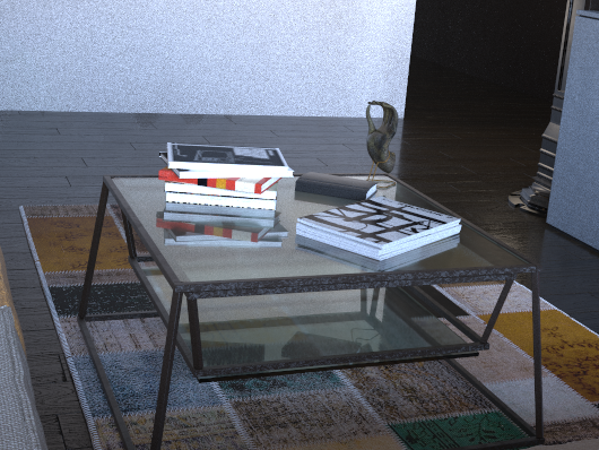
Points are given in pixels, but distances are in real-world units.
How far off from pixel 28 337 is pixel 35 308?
0.63 feet

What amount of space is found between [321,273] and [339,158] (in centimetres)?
283

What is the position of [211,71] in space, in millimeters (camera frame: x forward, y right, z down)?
(5418, -468, -824)

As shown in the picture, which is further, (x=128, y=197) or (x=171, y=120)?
(x=171, y=120)

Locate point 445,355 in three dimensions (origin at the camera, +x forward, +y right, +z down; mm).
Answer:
(2091, 306, 273)

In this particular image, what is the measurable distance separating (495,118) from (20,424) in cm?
513

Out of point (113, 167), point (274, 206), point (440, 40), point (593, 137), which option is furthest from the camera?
point (440, 40)

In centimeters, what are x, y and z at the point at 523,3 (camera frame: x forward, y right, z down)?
(731, 167, -165)

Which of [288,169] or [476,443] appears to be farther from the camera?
[288,169]

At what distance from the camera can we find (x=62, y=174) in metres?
4.02

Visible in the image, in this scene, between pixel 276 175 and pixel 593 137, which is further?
pixel 593 137

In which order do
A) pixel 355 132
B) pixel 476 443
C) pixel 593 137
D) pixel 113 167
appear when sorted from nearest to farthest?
pixel 476 443
pixel 593 137
pixel 113 167
pixel 355 132

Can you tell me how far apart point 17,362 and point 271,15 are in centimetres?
411

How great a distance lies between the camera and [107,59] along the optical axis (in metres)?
5.22

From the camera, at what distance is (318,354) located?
2053 millimetres

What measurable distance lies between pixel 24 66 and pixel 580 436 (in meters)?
3.74

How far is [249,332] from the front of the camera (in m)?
2.14

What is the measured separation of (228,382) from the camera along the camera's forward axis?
2.33 m

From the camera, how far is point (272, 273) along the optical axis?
187cm

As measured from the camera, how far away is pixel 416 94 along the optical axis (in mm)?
6817

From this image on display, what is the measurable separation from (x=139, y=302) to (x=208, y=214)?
0.65 metres

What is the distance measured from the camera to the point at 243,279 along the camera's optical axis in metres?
1.82

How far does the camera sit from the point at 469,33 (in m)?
8.08
